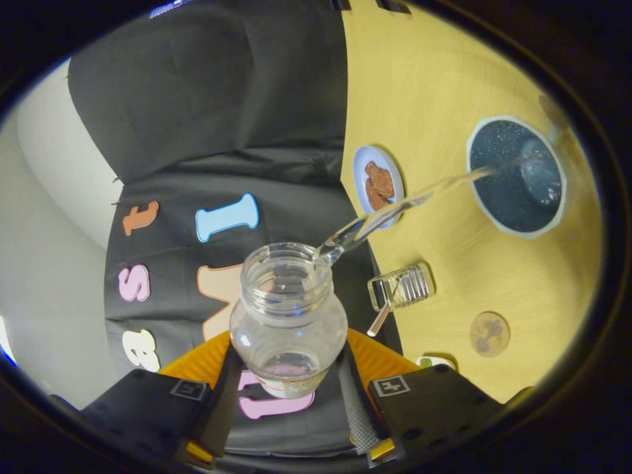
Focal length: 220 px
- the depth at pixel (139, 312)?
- 654 mm
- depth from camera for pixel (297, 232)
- 759 mm
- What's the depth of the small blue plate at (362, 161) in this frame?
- 482 mm
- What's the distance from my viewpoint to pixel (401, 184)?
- 357 mm
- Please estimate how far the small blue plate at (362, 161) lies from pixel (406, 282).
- 331 mm
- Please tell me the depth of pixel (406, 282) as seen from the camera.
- 331 mm
